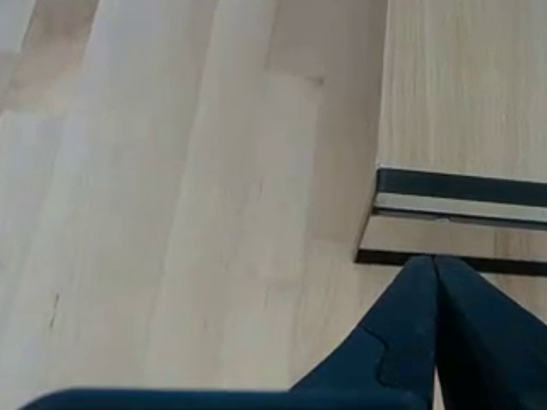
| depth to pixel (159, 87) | 17.7 inches |
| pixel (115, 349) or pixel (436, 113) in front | pixel (436, 113) |
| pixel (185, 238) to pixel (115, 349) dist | 3.4 inches |
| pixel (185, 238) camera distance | 16.4 inches |
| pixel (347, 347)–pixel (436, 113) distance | 8.8 inches |
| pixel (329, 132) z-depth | 16.9 inches |
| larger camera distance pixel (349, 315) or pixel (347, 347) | pixel (349, 315) |
